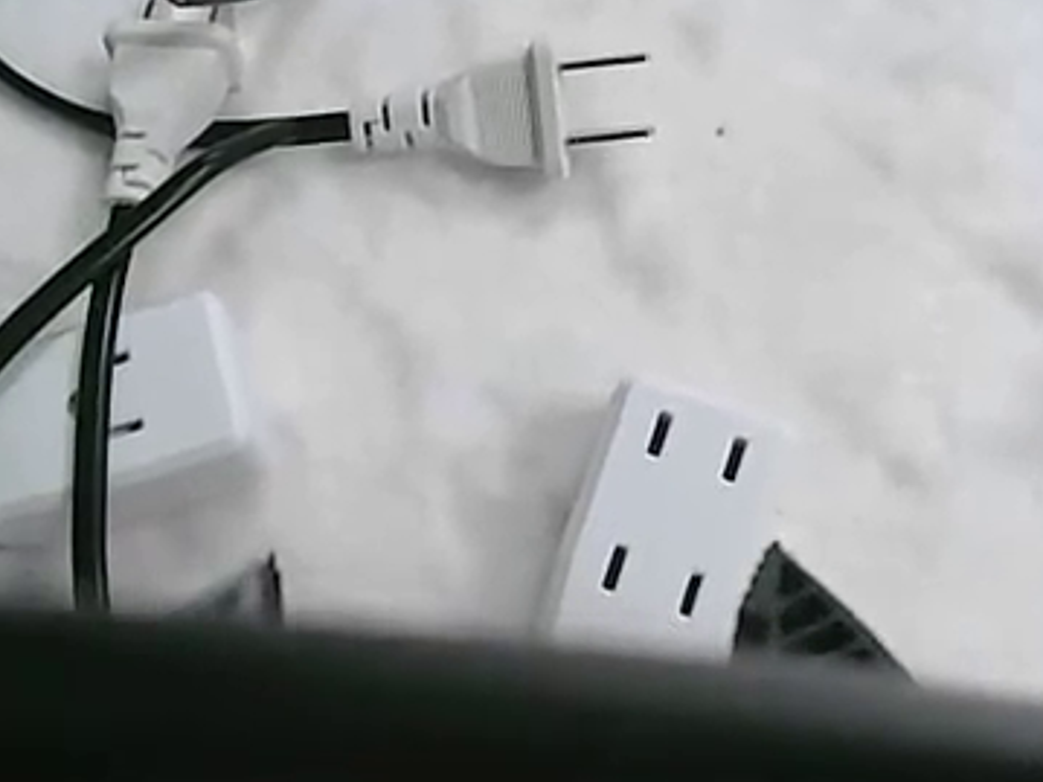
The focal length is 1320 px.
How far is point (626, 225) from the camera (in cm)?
19.5
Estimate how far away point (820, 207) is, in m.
0.190
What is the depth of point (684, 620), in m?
0.174
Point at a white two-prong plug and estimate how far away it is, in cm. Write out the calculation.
Position in the image: (498, 111)
Opposite edges: (497, 167), (509, 60)
Size in pixels = √((509 - 497)² + (167 - 60)²) = 108 px
True size ≈ 1.6 cm
Distance from the camera = focal length × true size / size in pixels = 1320 × 1.6 / 108 = 19.6 cm
